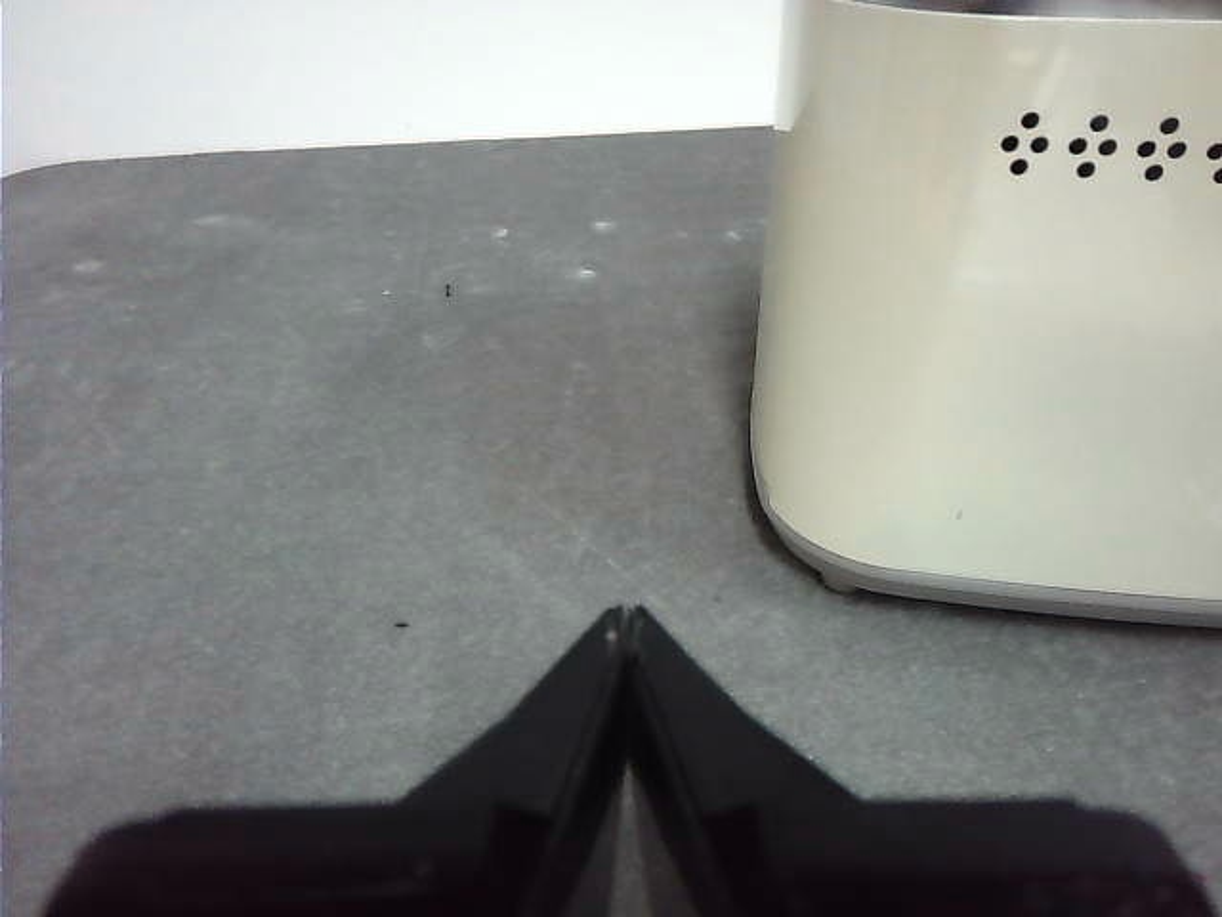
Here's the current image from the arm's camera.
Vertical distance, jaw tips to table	100 mm
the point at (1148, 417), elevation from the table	81 mm
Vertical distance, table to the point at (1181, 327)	106 mm
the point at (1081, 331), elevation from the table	103 mm
